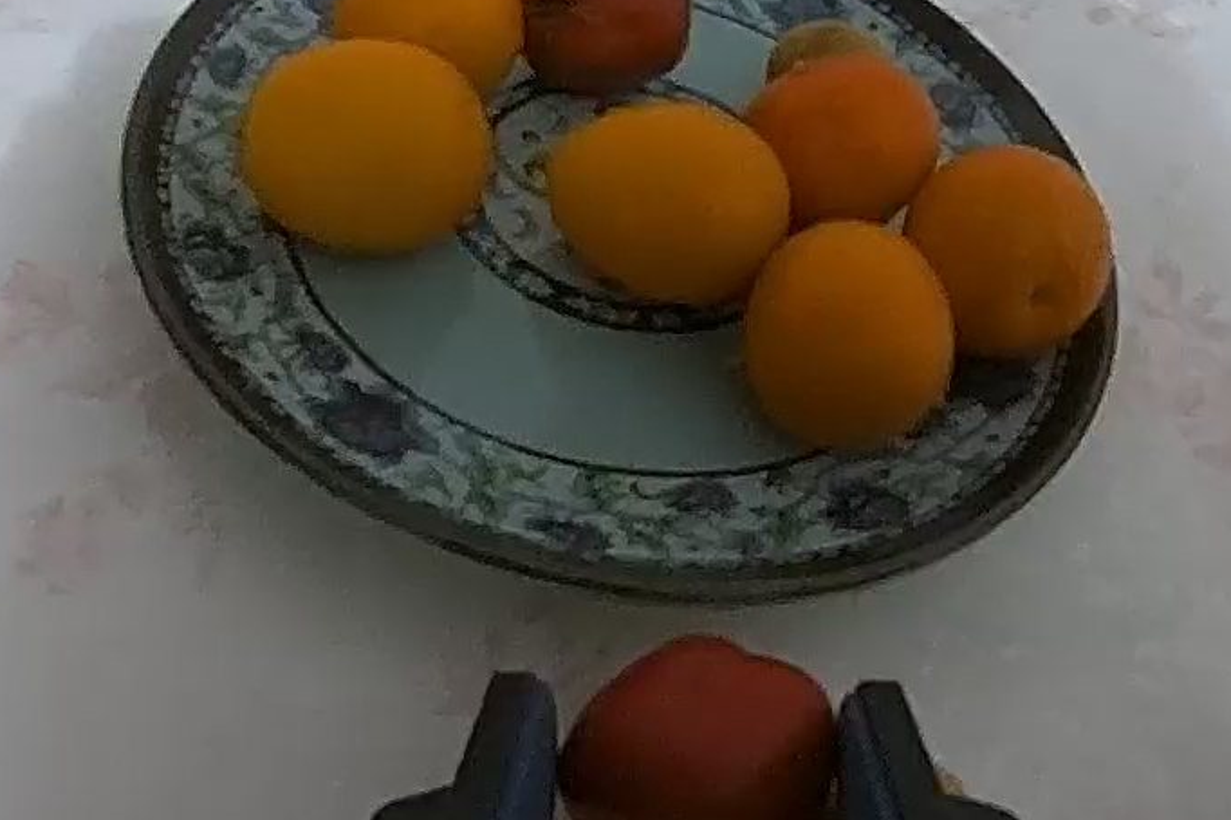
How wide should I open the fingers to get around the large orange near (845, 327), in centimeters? My estimate is 3.1cm.
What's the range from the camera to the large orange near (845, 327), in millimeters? Its depth is about 153mm.
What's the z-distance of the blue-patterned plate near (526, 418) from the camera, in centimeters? About 16.1cm from the camera.
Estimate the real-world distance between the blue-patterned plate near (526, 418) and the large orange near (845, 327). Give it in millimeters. Somewhere around 48mm.
